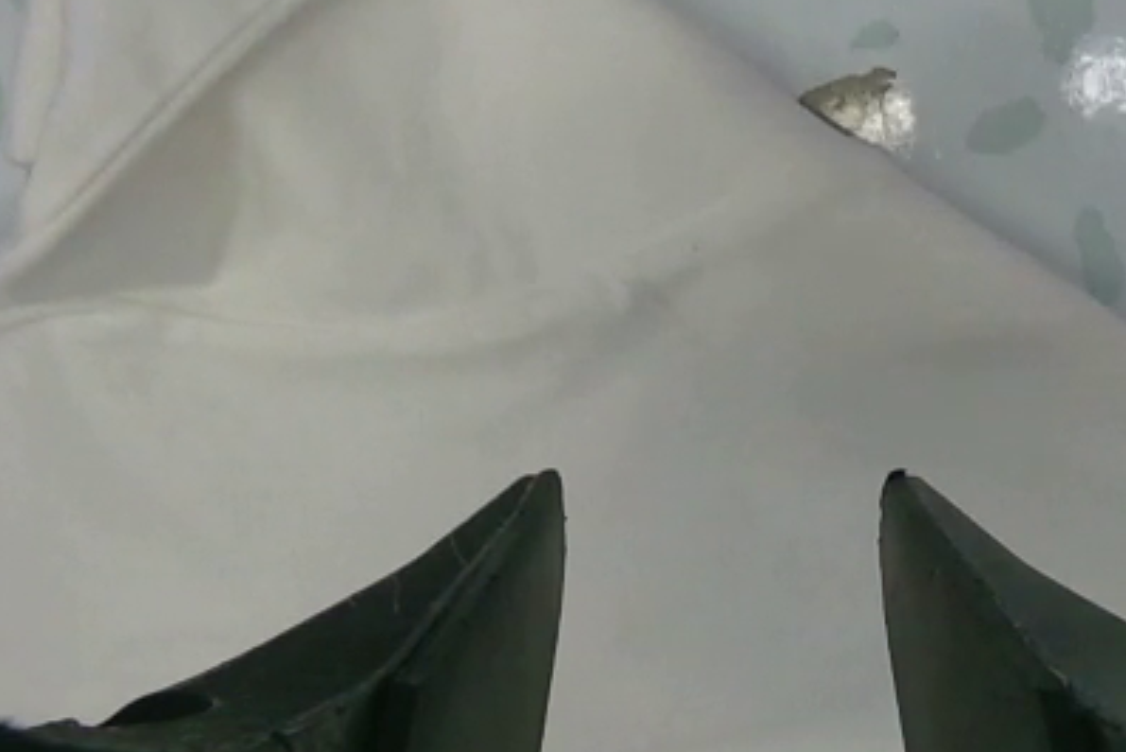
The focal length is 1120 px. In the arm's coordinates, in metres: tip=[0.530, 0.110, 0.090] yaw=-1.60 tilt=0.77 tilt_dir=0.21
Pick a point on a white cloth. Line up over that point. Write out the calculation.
White cloth: pixel (407, 217)
Spot straight below the gripper: (804, 411)
Gap right in the picture: about -0.082 m
Gap up in the picture: about 0.038 m
Picture right, in the arm's axes = (cos(yaw), sin(yaw)) = (cos(-1.60), sin(-1.60)) = (-0.029, -1.000)
Picture up, in the arm's axes = (-sin(yaw), cos(yaw)) = (1.000, -0.029)
Move = gap right * picture right + gap up * picture up = -0.082 * (-0.029, -1.000) + 0.038 * (1.000, -0.029) = (0.040, 0.081) m
Goal = tip + move = (0.530, 0.110) + (0.040, 0.081) = (0.570, 0.191) m
Distance to move = sqrt(0.040^2 + 0.081^2) = 0.090 m
Lined up already (within 0.02 m)? 0.090 >= 0.02, so no
